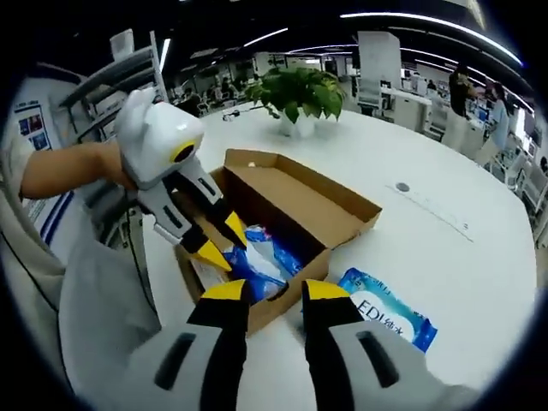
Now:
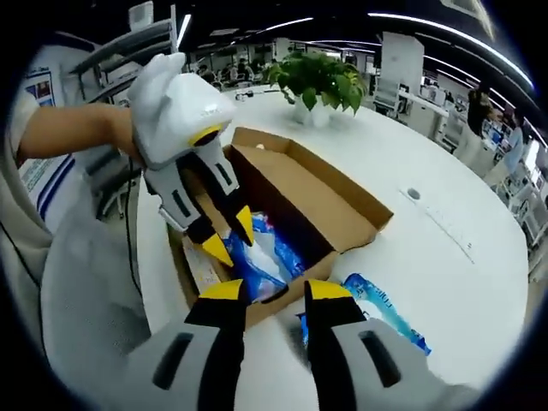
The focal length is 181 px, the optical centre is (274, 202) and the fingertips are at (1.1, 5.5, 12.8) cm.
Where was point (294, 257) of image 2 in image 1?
[293, 261]
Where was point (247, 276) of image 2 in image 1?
[251, 279]
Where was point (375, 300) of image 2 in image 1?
[373, 290]
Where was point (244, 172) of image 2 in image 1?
[238, 191]
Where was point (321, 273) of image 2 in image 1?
[318, 270]
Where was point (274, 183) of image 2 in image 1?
[267, 197]
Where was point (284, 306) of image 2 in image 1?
[290, 307]
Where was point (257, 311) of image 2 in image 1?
[263, 310]
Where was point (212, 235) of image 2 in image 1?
[206, 241]
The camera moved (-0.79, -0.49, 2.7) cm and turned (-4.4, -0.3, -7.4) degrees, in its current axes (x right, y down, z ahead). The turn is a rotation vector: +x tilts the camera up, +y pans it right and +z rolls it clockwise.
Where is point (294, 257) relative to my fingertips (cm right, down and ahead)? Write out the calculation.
Match in image 1: (293, 261)
Lens distortion: small
Corrected for the turn = (293, 261) rotated by (4.4, 0.3, 7.4) degrees = (287, 248)
Disparity in y = 248 − 257 = -9 px, too small to triangulate
Depth by eye ≈ 22.5 cm
Right of the camera ≈ 2.5 cm
Down from the camera ≈ 7.2 cm
Offset = (right, down, depth) − fingertips = (2.5, 7.2, 22.5) − (1.1, 5.5, 12.8) = (1.4, 1.7, 9.7) cm
Between the fingers? no
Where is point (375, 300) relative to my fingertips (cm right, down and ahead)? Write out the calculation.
Match in image 1: (373, 290)
Lens distortion: too large to triangulate
Depth by eye ≈ 17.2 cm
Right of the camera ≈ 12.3 cm
Down from the camera ≈ 12.1 cm
Offset = (right, down, depth) − fingertips = (12.3, 12.1, 17.2) − (1.1, 5.5, 12.8) = (11.2, 6.6, 4.4) cm
Between the fingers? no
